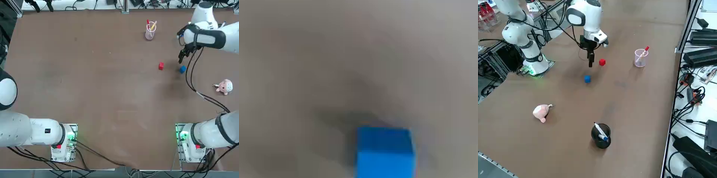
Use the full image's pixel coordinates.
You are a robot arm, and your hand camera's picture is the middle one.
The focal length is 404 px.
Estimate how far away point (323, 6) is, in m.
0.25
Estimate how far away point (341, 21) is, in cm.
25.4
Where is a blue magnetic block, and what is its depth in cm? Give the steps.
Location: (383, 161)
Edge pixels: (354, 162), (414, 166)
Size in pixels = sqrt((414 - 354)**2 + (166 - 162)**2) = 60 px
Real size ~ 3.7 cm
Distance from the camera = focal length * real size / size in pixels = 404 * 3.7 / 60 = 24.9 cm
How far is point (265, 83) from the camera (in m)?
0.27
